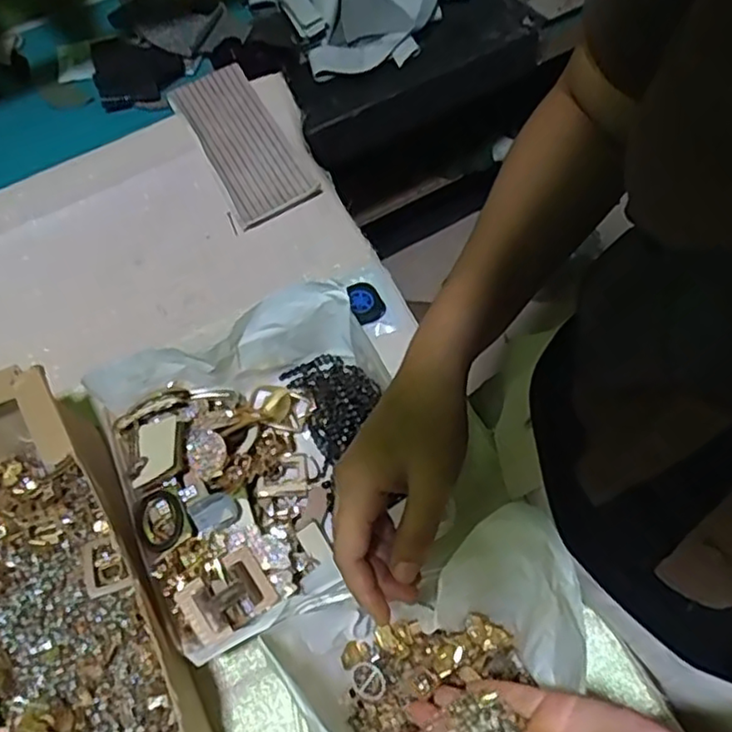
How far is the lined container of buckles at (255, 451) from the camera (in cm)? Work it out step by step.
Edge pixels: (146, 349), (263, 632)
True span ~ 22.1 cm
Span in the image = sqrt((263 - 146)**2 + (632 - 349)**2) = 306 px
Focal length ~ 660 px
Depth = focal length * true span / span in the image = 660 * 22.1 / 306 = 47.7 cm
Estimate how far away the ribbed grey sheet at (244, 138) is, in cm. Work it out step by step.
Edge pixels: (204, 75), (283, 211)
True span ~ 15.5 cm
Span in the image = sqrt((283 - 204)**2 + (211 - 75)**2) = 157 px
Depth = focal length * true span / span in the image = 660 * 15.5 / 157 = 65.2 cm
